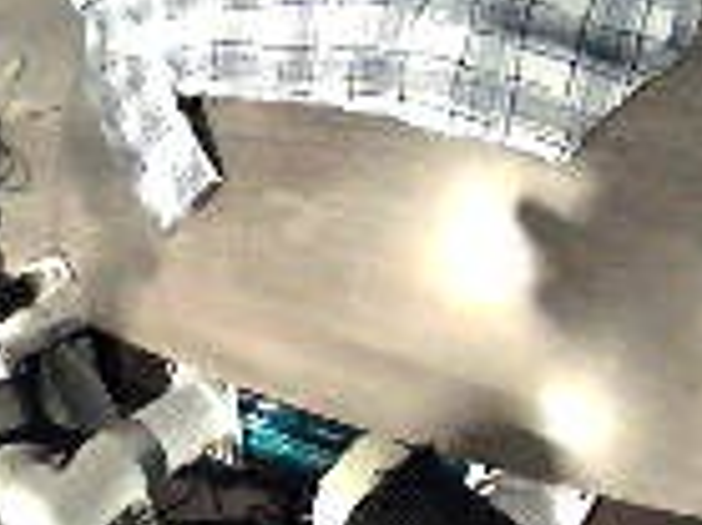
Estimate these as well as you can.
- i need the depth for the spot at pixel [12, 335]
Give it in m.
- About 1.290m.
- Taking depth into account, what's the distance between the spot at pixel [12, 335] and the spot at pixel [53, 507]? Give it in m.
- Best guess: 1.567m.
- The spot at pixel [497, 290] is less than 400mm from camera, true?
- yep
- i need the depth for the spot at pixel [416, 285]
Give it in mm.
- The camera is 271mm from the spot at pixel [416, 285].
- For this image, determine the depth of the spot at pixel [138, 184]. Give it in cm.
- The depth is 34.8cm.
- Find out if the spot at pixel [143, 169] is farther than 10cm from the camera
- yep
